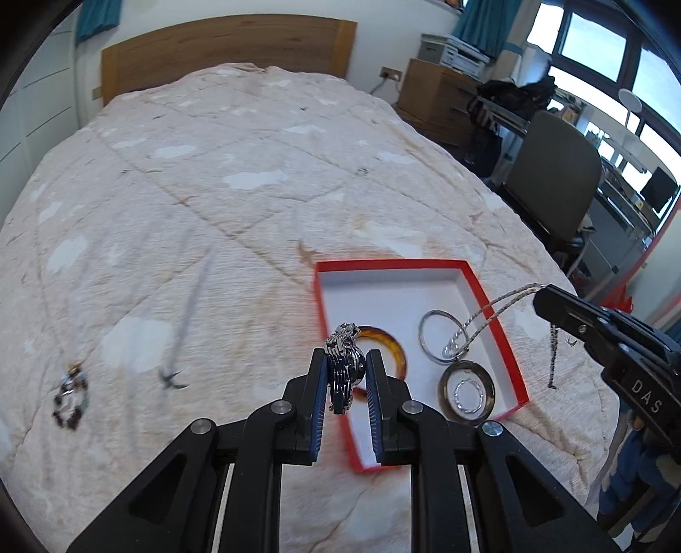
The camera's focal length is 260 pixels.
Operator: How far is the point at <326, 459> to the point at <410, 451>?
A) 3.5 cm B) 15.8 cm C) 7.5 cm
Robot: B
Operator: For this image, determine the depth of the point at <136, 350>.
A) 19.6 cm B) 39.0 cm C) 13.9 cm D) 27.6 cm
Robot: A
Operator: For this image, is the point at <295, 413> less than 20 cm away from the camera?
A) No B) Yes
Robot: B
